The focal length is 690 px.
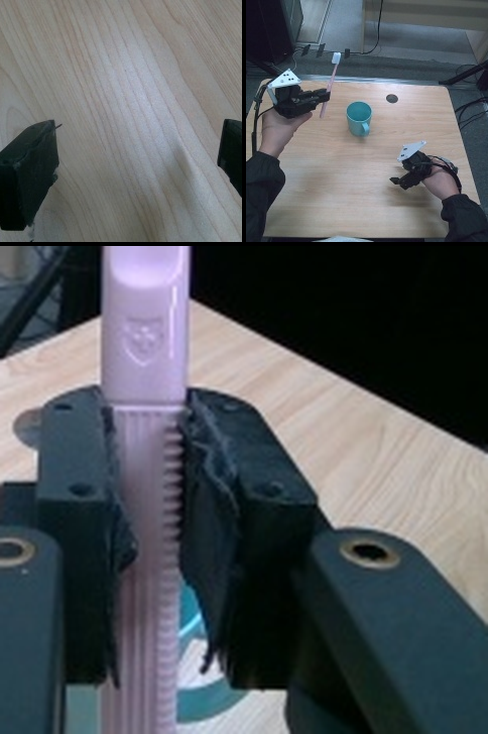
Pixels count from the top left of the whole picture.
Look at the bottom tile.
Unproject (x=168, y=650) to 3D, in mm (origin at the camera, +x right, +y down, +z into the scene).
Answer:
(-11, 23, 101)

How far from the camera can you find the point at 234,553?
3.17 inches

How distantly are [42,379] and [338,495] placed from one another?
235 mm

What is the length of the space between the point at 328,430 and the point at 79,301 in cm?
105.7

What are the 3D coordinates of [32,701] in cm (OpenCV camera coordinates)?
(-1.7, 1.7, 5.3)

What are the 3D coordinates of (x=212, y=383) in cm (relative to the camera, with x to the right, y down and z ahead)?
(-2.7, -8.9, 57.2)

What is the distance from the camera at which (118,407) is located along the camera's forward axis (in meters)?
0.093

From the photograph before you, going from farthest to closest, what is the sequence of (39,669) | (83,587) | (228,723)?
(228,723), (83,587), (39,669)

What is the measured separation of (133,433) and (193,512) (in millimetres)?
14

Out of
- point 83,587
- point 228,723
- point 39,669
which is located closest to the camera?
point 39,669

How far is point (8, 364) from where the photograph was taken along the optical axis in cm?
51.5

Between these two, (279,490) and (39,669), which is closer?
(39,669)

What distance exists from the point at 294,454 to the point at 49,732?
19.02 inches

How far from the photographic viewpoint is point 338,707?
7.9 centimetres

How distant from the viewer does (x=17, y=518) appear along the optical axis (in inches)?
3.19

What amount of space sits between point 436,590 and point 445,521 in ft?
1.513

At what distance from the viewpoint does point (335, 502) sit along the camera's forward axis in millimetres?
502

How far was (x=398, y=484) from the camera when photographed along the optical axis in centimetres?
53.9

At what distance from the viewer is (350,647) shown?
0.226 ft

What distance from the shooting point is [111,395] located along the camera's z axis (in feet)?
0.304

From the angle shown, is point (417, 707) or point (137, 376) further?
point (137, 376)
